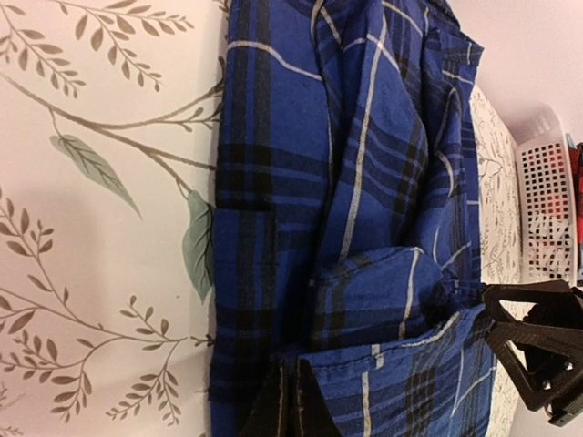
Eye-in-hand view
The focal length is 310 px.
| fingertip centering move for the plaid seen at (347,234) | Right: 25 mm and up: 23 mm |
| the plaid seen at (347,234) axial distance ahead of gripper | 52 mm |
